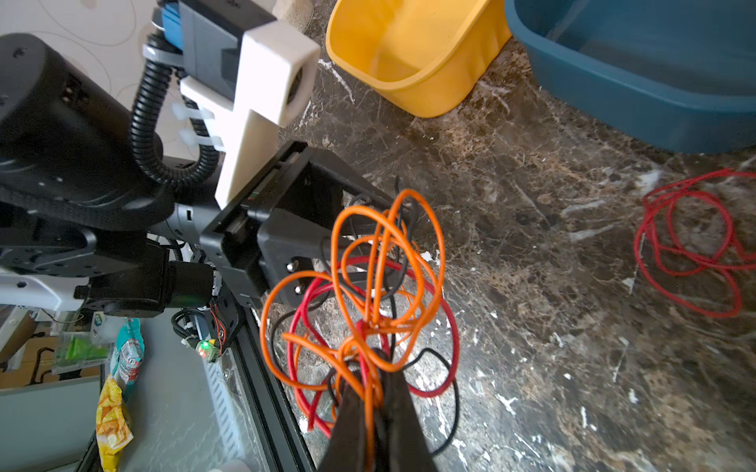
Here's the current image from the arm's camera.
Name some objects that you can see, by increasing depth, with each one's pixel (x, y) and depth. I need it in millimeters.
- yellow plastic bin: [424, 57]; 267 mm
- yellow snack bag: [113, 433]; 470 mm
- teal snack bag: [129, 349]; 518 mm

